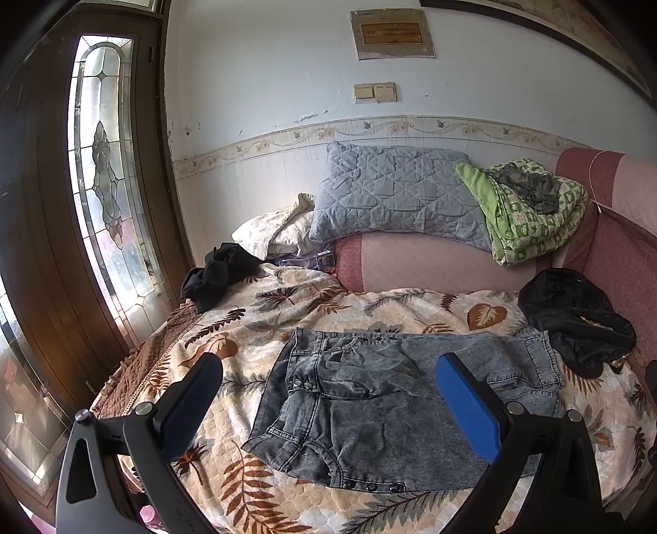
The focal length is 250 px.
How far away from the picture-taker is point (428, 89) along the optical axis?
2.361 feet

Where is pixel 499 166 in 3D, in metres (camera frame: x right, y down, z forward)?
(0.667, -0.454, 0.734)

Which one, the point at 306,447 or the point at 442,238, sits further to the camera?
the point at 442,238

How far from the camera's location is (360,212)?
74.9cm

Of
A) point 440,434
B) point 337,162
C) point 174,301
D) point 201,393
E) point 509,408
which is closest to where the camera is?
point 509,408

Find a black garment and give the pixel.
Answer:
(574, 320)

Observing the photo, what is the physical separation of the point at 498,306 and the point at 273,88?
1206mm

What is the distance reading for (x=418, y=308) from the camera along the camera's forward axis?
2.187 ft

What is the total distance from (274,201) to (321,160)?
0.285 m

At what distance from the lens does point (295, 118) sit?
901 millimetres

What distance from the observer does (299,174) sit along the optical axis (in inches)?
39.62

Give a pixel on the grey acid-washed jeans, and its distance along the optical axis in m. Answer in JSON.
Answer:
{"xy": [393, 406], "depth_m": 0.379}

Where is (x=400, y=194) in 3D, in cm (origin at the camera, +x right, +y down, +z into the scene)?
(22.4, -27.0, 71.8)

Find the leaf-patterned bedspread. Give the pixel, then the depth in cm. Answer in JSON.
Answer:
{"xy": [287, 304], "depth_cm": 73.9}

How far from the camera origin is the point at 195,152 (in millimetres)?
1057

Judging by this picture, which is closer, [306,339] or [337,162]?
[306,339]

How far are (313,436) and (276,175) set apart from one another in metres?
1.017

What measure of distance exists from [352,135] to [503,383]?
37.96 inches

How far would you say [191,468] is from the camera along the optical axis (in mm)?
283

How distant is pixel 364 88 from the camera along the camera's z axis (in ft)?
2.565
